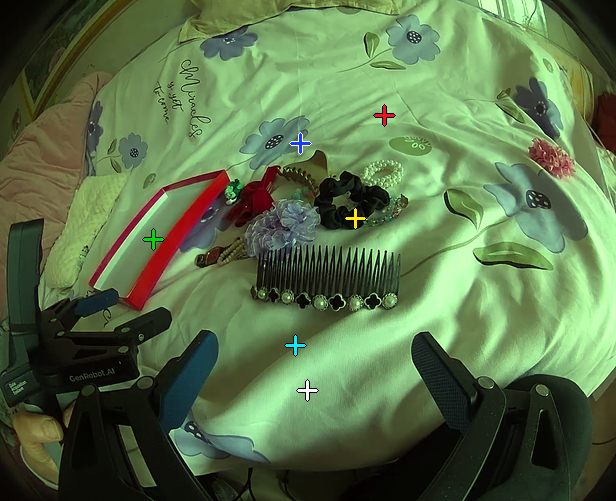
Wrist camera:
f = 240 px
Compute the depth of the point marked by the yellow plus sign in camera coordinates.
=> ~23.4 centimetres.
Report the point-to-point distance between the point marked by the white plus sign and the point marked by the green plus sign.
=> ~38.2 centimetres.
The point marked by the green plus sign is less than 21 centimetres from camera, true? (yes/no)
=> No.
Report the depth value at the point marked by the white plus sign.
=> ~14.8 centimetres.
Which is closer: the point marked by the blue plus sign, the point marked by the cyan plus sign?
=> The point marked by the cyan plus sign.
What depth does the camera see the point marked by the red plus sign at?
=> ~39.1 centimetres.
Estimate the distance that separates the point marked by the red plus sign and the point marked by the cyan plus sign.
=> ~45.0 centimetres.
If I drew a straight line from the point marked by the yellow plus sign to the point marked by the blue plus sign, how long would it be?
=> ~28.1 centimetres.
